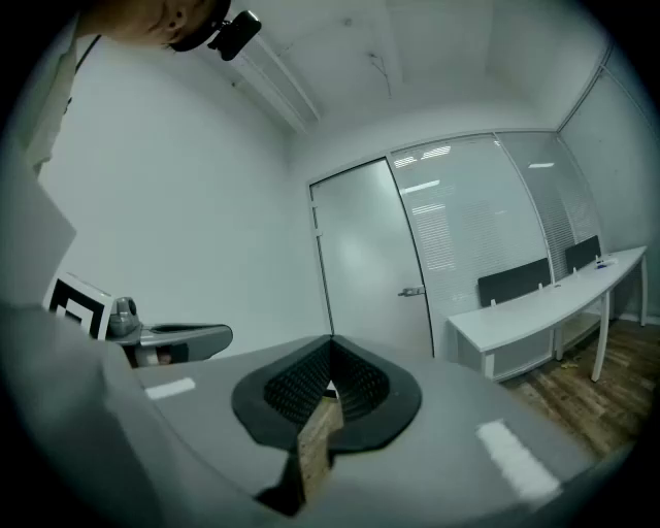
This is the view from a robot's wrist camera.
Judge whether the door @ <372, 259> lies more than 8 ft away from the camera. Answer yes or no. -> no
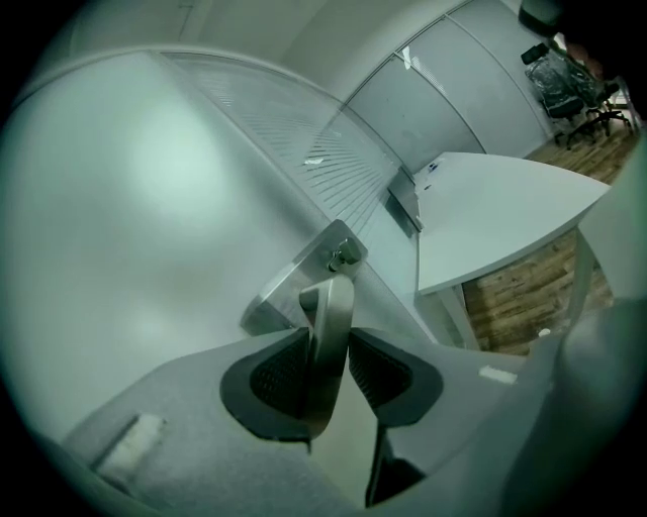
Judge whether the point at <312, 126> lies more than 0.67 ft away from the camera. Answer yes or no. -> yes
